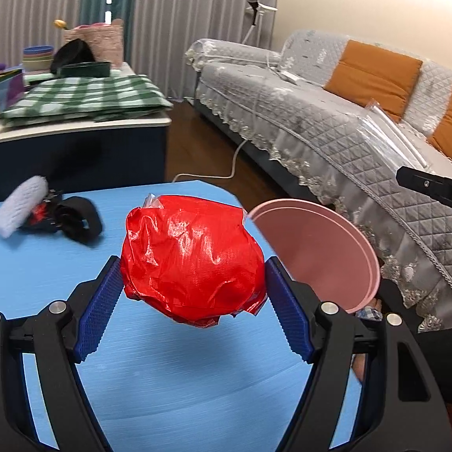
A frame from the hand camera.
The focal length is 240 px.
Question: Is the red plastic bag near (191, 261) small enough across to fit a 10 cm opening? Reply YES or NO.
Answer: YES

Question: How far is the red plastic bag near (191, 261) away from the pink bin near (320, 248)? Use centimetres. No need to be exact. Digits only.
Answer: 43

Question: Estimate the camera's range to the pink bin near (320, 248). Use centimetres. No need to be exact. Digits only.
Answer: 44

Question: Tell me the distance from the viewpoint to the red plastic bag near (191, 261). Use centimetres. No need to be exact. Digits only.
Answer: 10

